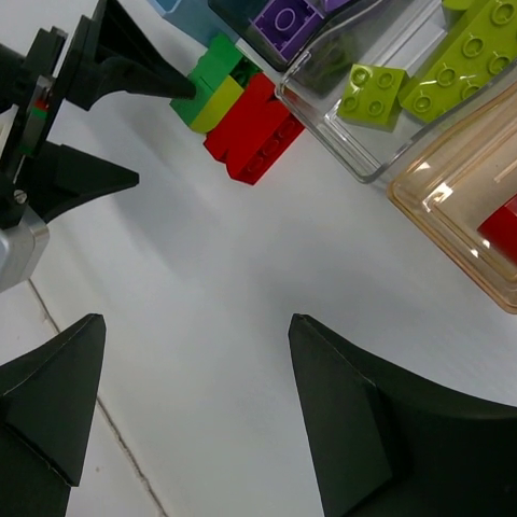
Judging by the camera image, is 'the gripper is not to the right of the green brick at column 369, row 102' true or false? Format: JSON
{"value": "true"}
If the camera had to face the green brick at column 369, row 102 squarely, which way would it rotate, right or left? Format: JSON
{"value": "right"}
